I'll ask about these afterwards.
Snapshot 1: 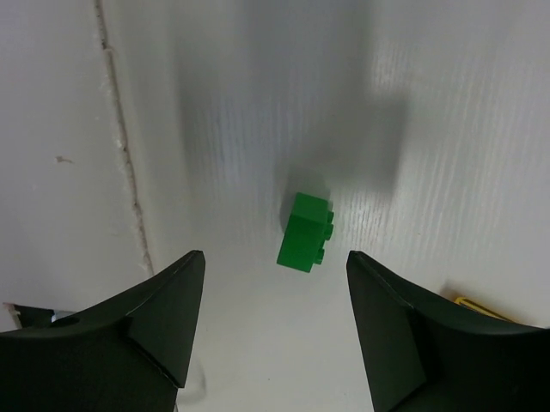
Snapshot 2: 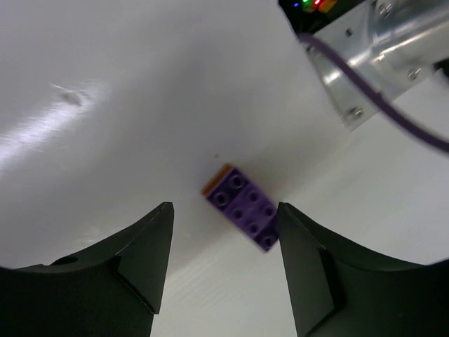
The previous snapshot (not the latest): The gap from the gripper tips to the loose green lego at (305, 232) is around 3.0 centimeters.
